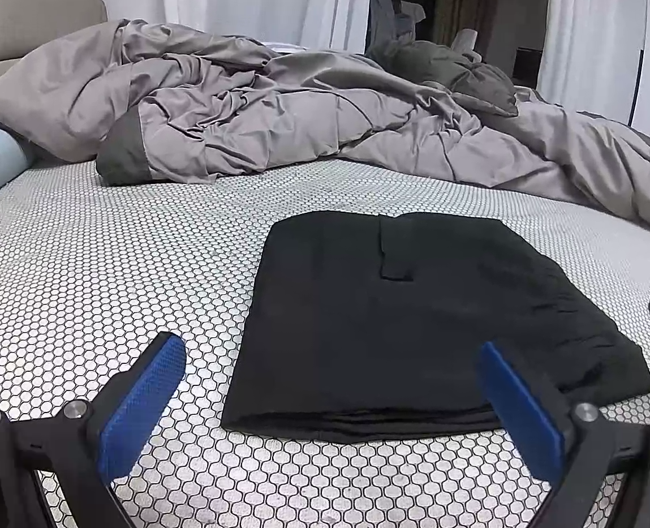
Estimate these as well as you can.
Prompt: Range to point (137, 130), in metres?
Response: 0.590

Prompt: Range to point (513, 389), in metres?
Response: 0.083

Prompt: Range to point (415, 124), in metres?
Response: 0.707

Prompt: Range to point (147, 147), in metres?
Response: 0.558

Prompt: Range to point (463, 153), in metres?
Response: 0.653

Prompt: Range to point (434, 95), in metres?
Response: 0.724

